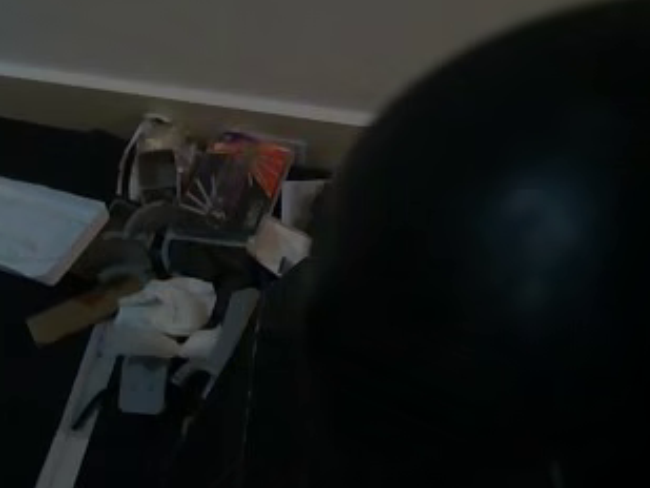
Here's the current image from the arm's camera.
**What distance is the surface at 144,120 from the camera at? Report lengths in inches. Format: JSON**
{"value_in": 31.9}

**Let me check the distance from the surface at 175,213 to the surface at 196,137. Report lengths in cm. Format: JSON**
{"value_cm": 9.3}

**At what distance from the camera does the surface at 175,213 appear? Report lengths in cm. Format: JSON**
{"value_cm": 75.2}

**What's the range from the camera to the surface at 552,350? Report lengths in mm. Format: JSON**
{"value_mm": 93}

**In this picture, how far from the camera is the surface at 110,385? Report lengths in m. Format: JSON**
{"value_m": 0.725}

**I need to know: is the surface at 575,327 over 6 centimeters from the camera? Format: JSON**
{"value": true}

